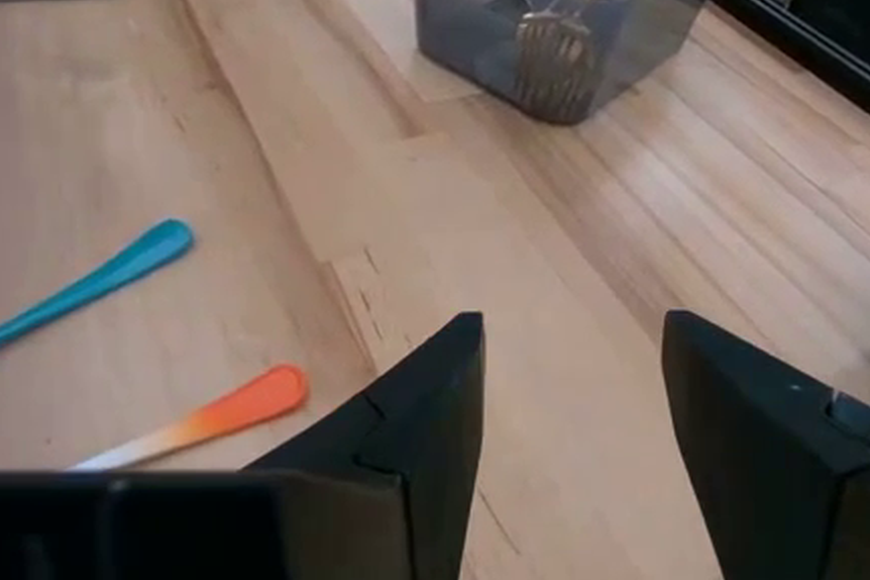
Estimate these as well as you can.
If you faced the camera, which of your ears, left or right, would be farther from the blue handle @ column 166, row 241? left
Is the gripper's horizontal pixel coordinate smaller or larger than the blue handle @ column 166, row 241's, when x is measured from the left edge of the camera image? larger
